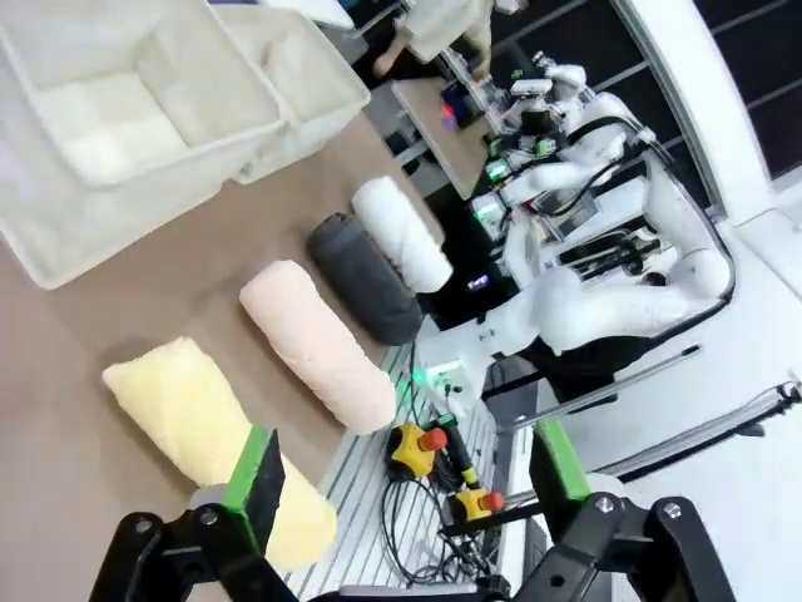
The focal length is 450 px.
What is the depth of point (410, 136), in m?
1.88
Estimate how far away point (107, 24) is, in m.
0.33
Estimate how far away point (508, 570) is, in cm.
87.1
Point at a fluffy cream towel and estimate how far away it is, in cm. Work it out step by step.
Position in the image: (307, 335)
Endpoints: (261, 273), (382, 427)
Apparent size = sqrt((382 - 261)^2 + (427 - 273)^2) = 196 px
Physical size: about 21.3 cm
Distance = focal length * physical size / apparent size = 450 * 21.3 / 196 = 48.9 cm
